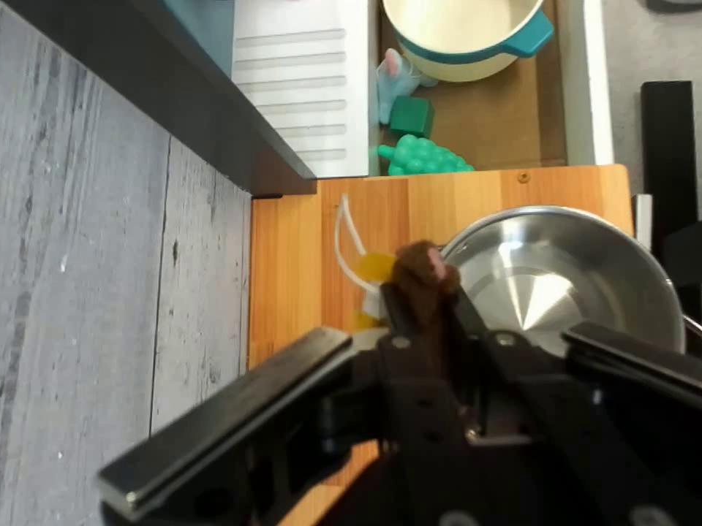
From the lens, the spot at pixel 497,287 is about 13.5 inches away.
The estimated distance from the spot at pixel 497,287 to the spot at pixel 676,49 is 36.5 inches.
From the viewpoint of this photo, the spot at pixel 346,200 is 16.0 inches away.
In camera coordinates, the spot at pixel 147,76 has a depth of 8.5 inches.
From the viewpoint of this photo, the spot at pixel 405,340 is 4.9 inches away.
